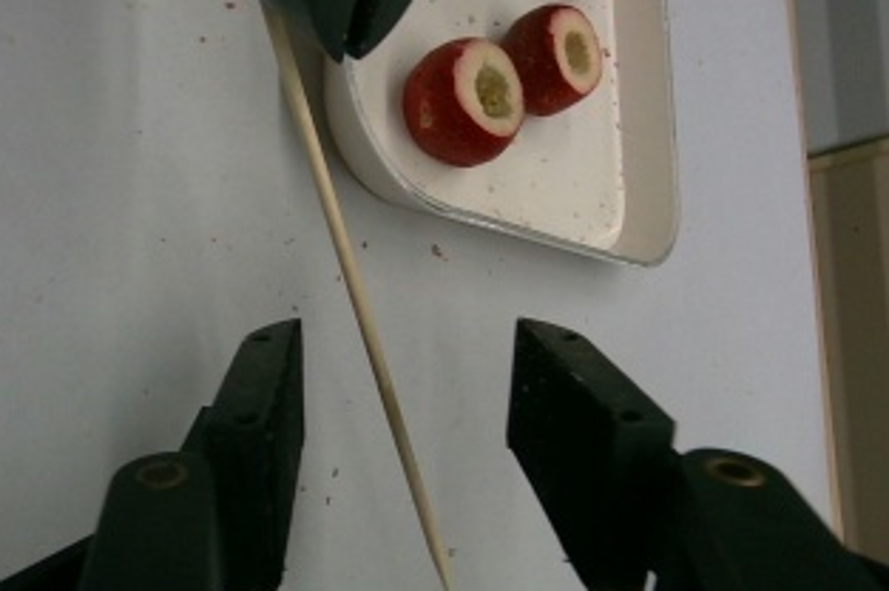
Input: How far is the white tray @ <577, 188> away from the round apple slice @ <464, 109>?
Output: 0.080 m
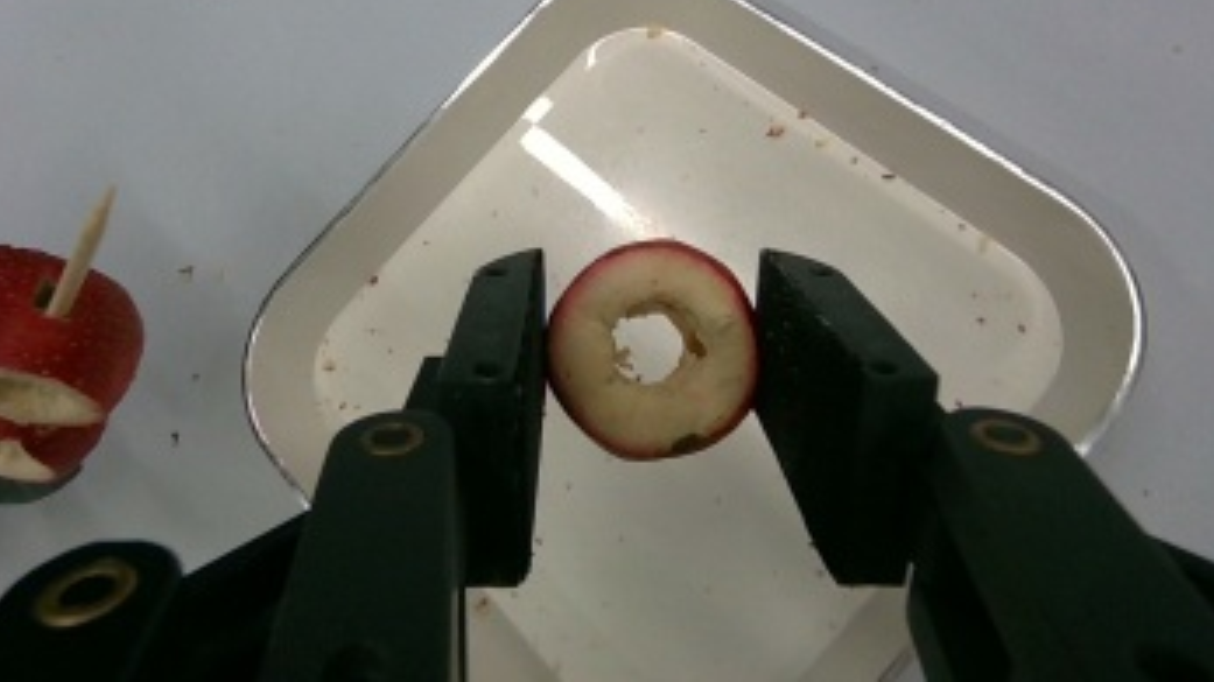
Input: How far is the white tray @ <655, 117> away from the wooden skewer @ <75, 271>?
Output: 0.127 m
